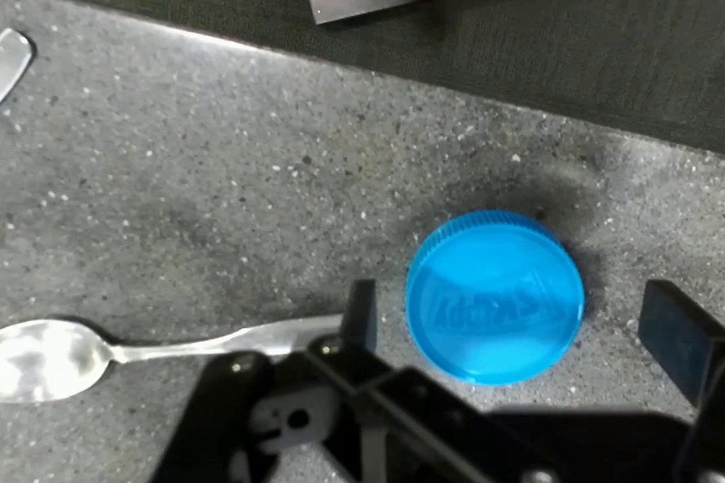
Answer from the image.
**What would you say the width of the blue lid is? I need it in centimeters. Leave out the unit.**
7

